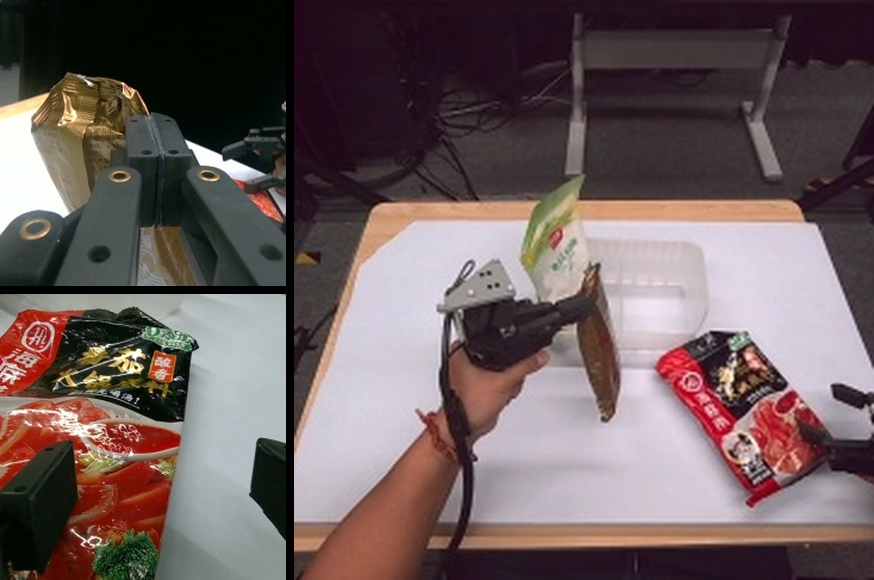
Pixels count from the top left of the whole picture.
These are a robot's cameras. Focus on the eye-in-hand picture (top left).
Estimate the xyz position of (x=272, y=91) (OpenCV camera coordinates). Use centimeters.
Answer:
(47.0, -18.9, 96.1)

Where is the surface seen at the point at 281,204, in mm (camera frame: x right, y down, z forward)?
(210, 93, 400)

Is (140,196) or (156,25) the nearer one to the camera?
(140,196)

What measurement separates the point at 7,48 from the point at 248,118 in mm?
2027

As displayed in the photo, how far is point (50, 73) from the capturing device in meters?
1.42

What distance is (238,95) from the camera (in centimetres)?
101.8

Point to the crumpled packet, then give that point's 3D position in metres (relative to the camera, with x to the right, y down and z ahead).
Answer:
[81, 130], at (-0.029, -0.006, 0.122)

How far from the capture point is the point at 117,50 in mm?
1226

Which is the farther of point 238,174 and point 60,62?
point 60,62

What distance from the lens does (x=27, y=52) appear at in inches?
54.98

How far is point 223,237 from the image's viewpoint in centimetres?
5.7

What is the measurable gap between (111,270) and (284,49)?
1048 millimetres

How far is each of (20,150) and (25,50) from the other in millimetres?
1206

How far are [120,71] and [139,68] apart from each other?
10.4cm

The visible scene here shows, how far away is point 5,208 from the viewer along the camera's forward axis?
0.29 metres

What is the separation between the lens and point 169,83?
3.743 feet

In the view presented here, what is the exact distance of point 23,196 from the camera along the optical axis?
0.32m

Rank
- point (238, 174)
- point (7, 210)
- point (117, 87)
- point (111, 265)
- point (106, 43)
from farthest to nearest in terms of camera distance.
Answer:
point (106, 43) > point (238, 174) > point (7, 210) > point (117, 87) > point (111, 265)
